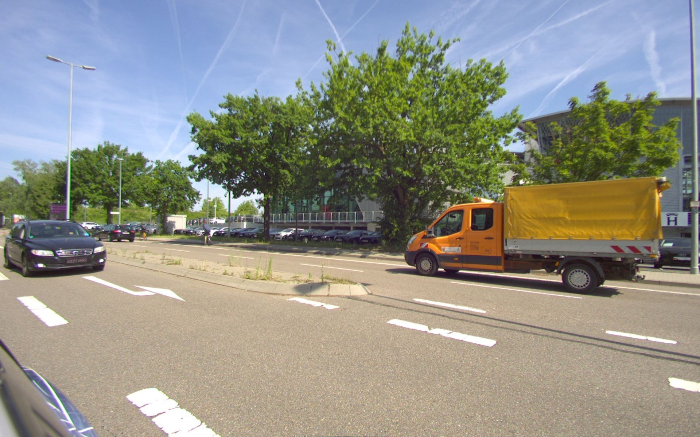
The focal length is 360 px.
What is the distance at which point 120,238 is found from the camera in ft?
95.7

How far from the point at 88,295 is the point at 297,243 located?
2353 centimetres

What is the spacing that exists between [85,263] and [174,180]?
34418mm

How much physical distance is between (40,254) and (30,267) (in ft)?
1.30

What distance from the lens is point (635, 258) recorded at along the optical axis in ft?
25.2

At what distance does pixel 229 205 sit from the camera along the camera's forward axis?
31.1 meters

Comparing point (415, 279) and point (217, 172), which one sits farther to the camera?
point (217, 172)

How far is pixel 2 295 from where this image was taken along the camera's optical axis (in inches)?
292

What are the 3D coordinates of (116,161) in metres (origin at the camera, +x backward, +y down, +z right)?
(-49.33, -7.34, -30.95)

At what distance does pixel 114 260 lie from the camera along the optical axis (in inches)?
512

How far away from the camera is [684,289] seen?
389 inches

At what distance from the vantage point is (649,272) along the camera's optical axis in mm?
7930

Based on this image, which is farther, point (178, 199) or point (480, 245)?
point (178, 199)

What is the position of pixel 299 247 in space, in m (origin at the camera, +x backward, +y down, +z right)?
(-25.10, 2.06, -3.10)

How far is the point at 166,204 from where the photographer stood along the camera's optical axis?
4338 centimetres

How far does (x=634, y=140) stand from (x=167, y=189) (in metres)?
41.4

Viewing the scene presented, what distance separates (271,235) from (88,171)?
3538 centimetres

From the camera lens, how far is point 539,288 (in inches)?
357

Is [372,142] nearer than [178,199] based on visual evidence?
Yes

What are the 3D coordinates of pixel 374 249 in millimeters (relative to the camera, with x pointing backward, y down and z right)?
(-21727, 1860, 1819)

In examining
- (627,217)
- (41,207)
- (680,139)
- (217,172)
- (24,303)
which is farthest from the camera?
(41,207)

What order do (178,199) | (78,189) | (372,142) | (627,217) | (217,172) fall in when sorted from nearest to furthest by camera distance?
(627,217), (372,142), (217,172), (178,199), (78,189)

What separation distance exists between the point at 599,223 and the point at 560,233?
78 cm
